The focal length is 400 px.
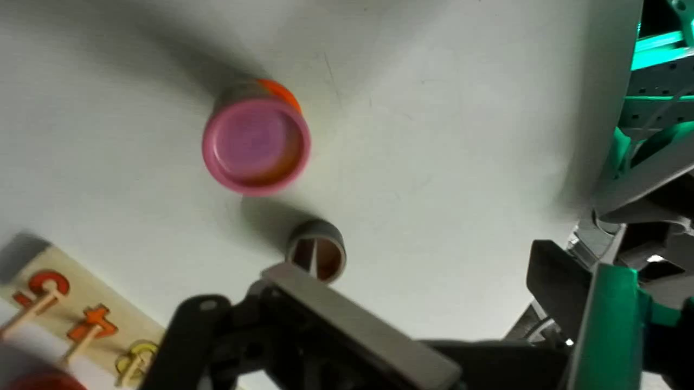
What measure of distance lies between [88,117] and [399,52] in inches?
8.71

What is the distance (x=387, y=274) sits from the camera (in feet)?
1.091

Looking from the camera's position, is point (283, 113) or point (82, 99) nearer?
point (283, 113)

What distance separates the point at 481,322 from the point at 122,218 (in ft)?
1.013

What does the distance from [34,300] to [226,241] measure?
0.453 ft

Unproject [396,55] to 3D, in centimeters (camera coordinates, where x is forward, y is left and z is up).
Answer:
(28.1, -3.4, 10.0)

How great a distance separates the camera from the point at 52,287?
29.9cm

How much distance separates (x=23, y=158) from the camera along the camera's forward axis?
0.918 feet

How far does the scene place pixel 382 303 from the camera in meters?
0.341

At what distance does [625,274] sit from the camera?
0.106 m

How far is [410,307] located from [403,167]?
0.126 m

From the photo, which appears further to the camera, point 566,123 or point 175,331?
point 566,123

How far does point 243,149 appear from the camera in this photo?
19.1 cm

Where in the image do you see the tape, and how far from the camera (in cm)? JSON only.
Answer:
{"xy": [319, 228], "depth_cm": 29.8}

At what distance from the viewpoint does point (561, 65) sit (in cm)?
29.3

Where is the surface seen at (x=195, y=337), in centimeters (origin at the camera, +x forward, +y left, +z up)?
(9.0, 3.5, -3.2)

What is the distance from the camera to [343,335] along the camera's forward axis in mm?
87
